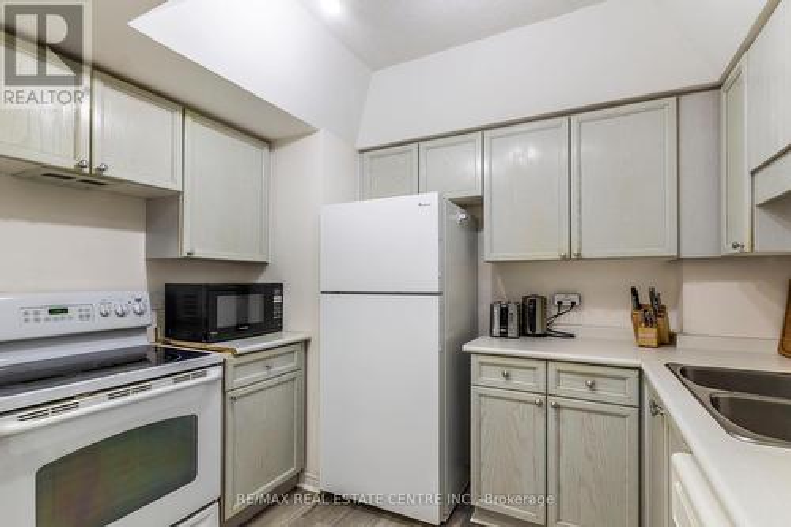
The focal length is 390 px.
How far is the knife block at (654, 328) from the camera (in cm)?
198.5
